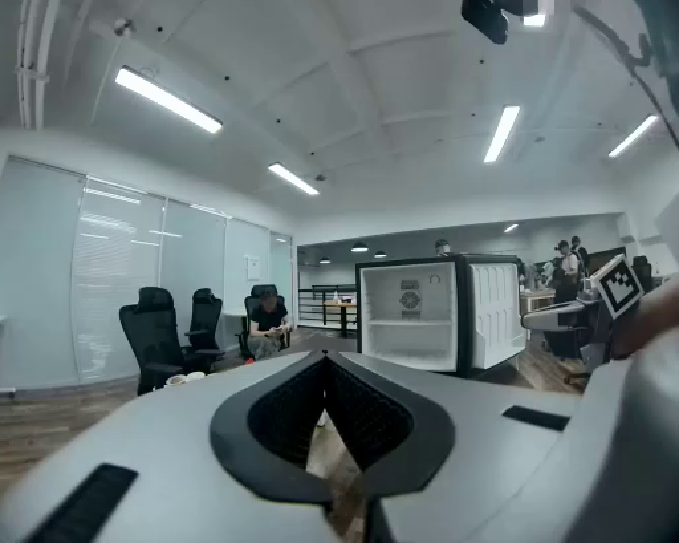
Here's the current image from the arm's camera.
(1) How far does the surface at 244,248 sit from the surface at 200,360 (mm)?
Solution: 2522 millimeters
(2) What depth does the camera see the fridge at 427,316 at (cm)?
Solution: Roughly 94.0 centimeters from the viewpoint.
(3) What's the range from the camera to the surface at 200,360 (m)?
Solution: The depth is 1.399 meters.
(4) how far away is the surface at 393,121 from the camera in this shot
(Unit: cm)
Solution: Close to 277.6 centimeters.
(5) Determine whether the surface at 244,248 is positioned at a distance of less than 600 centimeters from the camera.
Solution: yep
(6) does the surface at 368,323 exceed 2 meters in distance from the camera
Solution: nope
